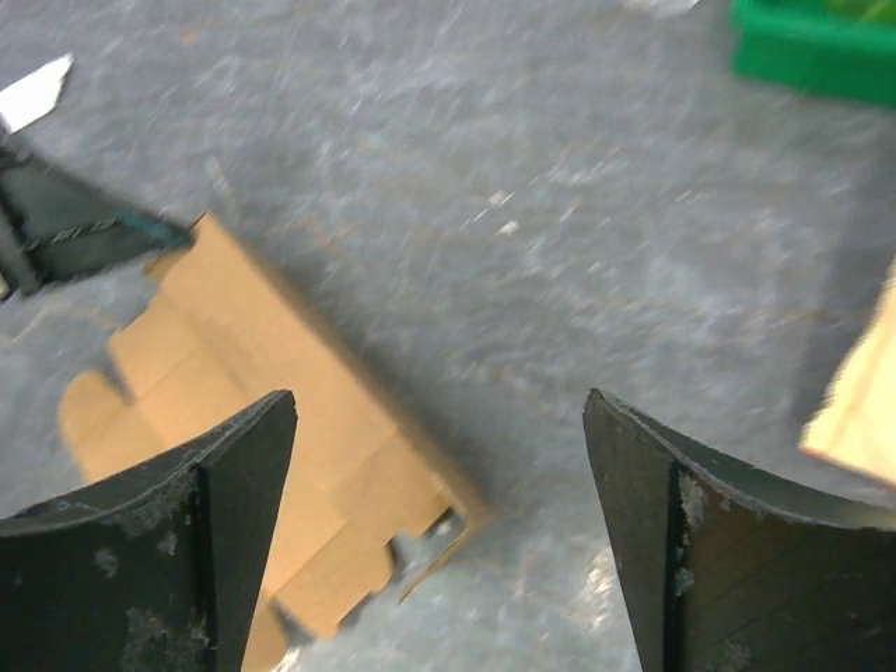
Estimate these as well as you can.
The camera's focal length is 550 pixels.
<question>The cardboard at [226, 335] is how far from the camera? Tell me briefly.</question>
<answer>29.6 cm from the camera.</answer>
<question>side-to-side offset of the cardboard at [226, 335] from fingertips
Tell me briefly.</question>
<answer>Best guess: 11.5 cm to the left.</answer>
